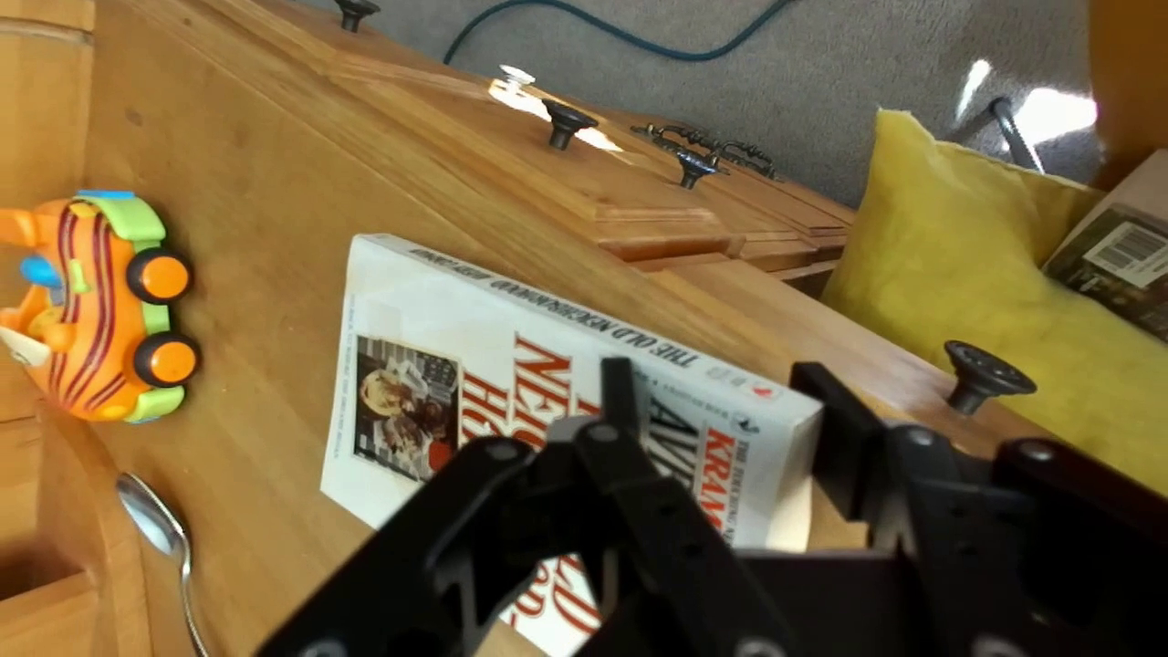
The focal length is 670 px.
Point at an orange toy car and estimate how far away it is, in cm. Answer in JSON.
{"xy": [99, 309], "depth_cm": 33.0}
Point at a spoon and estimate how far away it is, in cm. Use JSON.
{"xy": [156, 516], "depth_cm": 38.7}
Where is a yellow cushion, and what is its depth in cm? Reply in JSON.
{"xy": [959, 246], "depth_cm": 37.9}
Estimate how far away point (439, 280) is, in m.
0.20
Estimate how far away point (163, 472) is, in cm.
40.3
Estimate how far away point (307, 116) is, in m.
0.28
